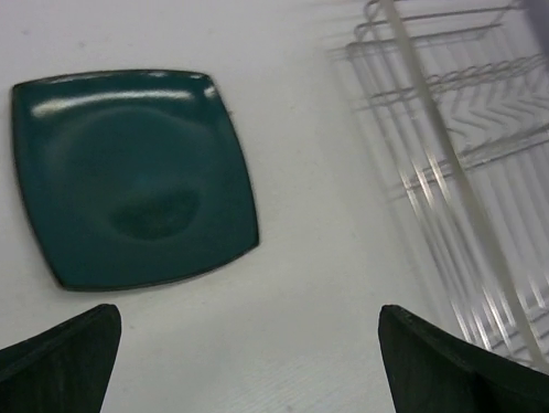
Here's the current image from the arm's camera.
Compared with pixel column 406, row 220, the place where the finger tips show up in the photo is lower.
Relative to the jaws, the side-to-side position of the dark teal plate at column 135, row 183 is 99 mm left.
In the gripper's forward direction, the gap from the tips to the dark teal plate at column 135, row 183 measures 192 mm.
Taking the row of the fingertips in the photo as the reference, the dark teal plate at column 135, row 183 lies above it.
